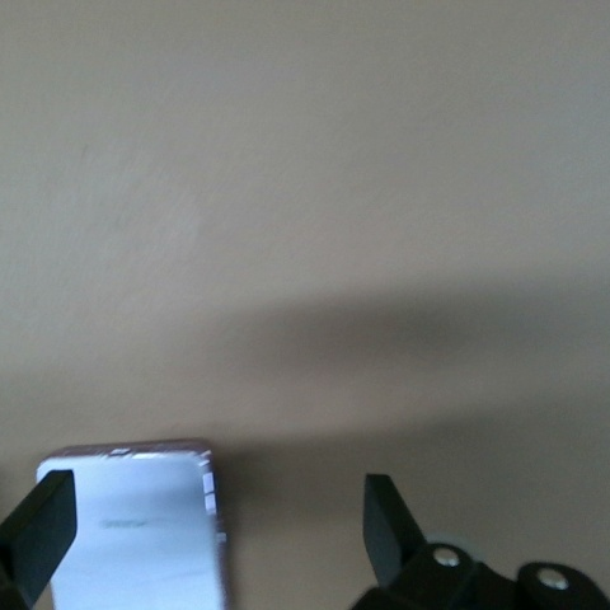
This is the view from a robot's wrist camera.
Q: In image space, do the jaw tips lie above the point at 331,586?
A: Yes
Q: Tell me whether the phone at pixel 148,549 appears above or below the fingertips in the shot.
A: Below
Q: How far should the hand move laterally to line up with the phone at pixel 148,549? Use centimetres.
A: Left by 3.4cm
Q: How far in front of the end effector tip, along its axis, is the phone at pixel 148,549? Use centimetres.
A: 3.3cm
